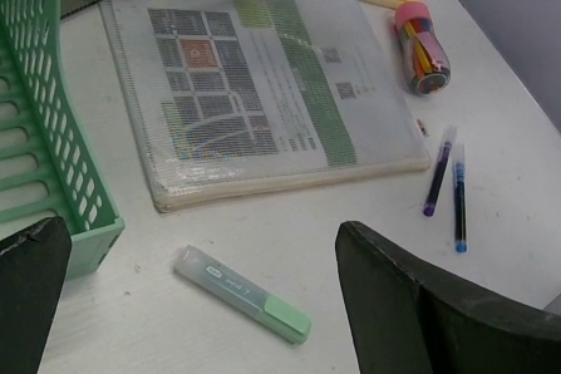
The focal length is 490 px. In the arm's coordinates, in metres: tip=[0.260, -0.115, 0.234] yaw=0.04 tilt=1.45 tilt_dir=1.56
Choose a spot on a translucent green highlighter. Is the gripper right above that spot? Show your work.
Translucent green highlighter: at (200, 267)
Where the gripper would land: (80, 361)
Error right in the image ≈ 0.078 m
Error up in the image ≈ 0.074 m
Image right, in the arm's axes = (cos(yaw), sin(yaw)) = (cos(0.04), sin(0.04)) = (0.999, 0.040)
Image up, in the arm's axes = (-sin(yaw), cos(yaw)) = (-0.040, 0.999)
Move = error right × image right + error up × image up = 0.078 × (0.999, 0.040) + 0.074 × (-0.040, 0.999) = (0.075, 0.077) m
Target = tip + move = (0.260, -0.115) + (0.075, 0.077) = (0.335, -0.038) m
Distance to move = √(0.075² + 0.077²) = 0.107 m
Lined up (within 0.02 m)? 0.107 ≥ 0.02, so no
